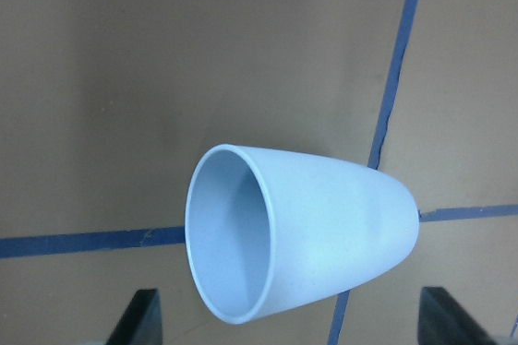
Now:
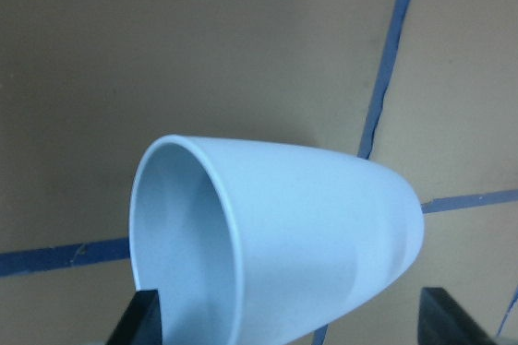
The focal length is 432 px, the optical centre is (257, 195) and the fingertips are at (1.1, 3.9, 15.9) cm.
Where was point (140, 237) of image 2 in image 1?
[194, 226]
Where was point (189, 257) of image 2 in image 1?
[230, 244]
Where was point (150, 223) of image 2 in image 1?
[203, 214]
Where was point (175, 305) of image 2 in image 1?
[220, 277]
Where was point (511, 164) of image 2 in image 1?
[510, 181]
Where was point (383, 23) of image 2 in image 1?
[385, 62]
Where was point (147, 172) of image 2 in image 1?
[202, 172]
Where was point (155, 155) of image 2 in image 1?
[210, 159]
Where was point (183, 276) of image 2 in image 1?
[225, 258]
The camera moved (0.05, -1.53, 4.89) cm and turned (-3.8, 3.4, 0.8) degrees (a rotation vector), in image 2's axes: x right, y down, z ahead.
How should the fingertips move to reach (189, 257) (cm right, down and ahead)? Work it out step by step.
Same point in image 1: (230, 244)
Lens distortion: small
Corrected for the turn = (230, 244) rotated by (3.8, -3.4, -0.8) degrees = (205, 216)
Parallax in y = 216 - 257 = -41 px
Pixels from centre = 216 - 195 = 21 px
Depth = (focal length * move down - pixels from centre * move ahead) / parallax = (432 * (-1.53) - 21 * 4.89) / (-41) = (-660.96 - 102.69) / (-41) = -763.65 / (-41) = 18.6 cm
Right of the camera = (x - centre x) * depth / focal length = (189 - 257) * 18.6 / 432 = -2.9 cm
Down from the camera = (y - centre y) * depth / focal length = (257 - 195) * 18.6 / 432 = 2.7 cm
Offset = (right, down, depth) - fingertips = (-2.9, 2.7, 18.6) - (1.1, 3.9, 15.9) = (-4.0, -1.2, 2.7) cm
Between the fingers? no
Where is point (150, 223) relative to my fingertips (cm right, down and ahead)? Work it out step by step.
Same point in image 1: (203, 214)
Lens distortion: small
Corrected for the turn = (203, 214) rotated by (3.8, -3.4, -0.8) degrees = (177, 186)
Parallax in y = 186 - 223 = -37 px
Pixels from centre = 186 - 195 = -9 px
Depth = (focal length * move down - pixels from centre * move ahead) / parallax = (432 * (-1.53) - (-9) * 4.89) / (-37) = (-660.96 - (-44.01)) / (-37) = -616.95 / (-37) = 16.7 cm
Right of the camera = (x - centre x) * depth / focal length = (150 - 257) * 16.7 / 432 = -4.1 cm
Down from the camera = (y - centre y) * depth / focal length = (223 - 195) * 16.7 / 432 = 1.1 cm
Offset = (right, down, depth) - fingertips = (-4.1, 1.1, 16.7) - (1.1, 3.9, 15.9) = (-5.2, -2.8, 0.8) cm
Between the fingers? no
